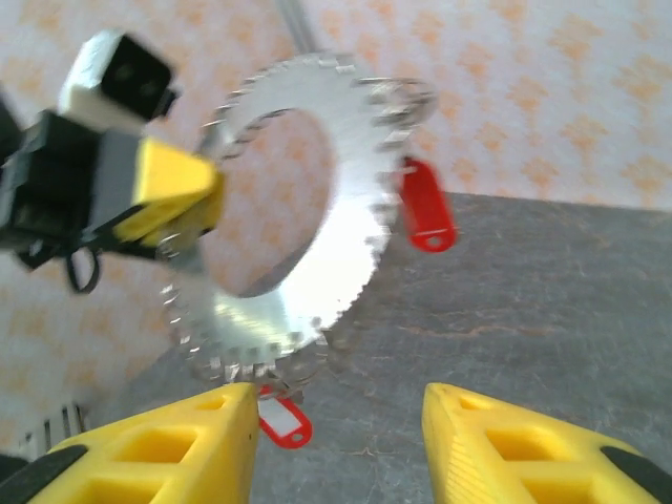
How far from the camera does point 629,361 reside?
373 mm

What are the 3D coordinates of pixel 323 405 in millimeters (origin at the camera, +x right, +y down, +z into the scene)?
(-19, 183, 476)

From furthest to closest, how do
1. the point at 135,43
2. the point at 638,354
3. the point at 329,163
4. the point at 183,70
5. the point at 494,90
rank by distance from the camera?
the point at 329,163
the point at 183,70
the point at 494,90
the point at 638,354
the point at 135,43

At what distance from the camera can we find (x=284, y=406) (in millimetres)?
210

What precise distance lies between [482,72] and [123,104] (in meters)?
0.535

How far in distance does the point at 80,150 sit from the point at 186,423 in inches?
8.15

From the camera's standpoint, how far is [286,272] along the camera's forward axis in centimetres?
78.6

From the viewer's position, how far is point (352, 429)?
0.433m

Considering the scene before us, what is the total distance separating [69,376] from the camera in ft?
2.287

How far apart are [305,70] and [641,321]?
0.412 meters

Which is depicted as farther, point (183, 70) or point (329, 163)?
point (329, 163)

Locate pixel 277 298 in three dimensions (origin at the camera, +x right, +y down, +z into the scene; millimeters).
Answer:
(-24, 19, 160)

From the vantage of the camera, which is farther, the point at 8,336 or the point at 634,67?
the point at 8,336

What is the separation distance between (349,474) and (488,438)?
0.373 m

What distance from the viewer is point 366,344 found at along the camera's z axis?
20.91 inches

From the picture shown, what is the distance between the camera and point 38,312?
0.654 meters

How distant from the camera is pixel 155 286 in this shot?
0.758m
